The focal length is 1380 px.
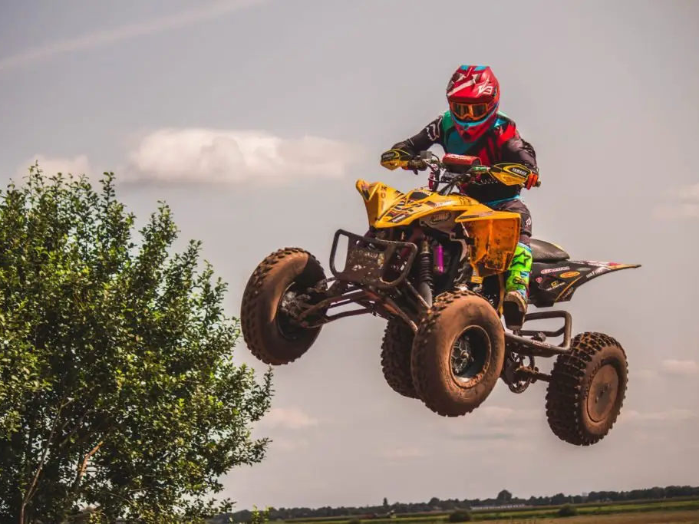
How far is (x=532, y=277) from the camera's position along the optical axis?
20.2 metres

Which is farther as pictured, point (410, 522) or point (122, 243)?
point (410, 522)

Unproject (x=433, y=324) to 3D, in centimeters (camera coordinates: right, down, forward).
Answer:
(101, 75, 1652)

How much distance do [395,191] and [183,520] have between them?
2458cm

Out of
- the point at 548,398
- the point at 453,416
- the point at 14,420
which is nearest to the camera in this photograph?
the point at 453,416

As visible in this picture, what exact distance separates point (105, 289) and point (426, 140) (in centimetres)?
2171

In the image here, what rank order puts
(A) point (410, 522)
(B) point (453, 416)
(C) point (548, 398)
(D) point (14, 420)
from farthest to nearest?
(A) point (410, 522)
(D) point (14, 420)
(C) point (548, 398)
(B) point (453, 416)

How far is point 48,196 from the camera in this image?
144 ft

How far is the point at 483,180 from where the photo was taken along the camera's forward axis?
725 inches

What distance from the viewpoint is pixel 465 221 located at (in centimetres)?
1794

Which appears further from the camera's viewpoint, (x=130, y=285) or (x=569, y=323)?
(x=130, y=285)

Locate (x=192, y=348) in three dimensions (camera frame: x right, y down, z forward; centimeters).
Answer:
(-473, 262, 4158)

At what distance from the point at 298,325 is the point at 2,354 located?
20.7 meters

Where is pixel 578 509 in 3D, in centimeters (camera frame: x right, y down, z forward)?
(1029, 1116, 6199)

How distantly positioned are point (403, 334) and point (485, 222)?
2398 mm

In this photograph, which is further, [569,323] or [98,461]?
[98,461]

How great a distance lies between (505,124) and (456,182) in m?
1.33

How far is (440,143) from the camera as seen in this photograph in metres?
19.6

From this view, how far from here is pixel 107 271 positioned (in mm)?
42173

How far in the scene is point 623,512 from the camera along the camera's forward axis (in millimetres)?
62806

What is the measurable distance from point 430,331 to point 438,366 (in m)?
0.43

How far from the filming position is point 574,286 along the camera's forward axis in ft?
67.2

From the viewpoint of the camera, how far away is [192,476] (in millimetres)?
40835
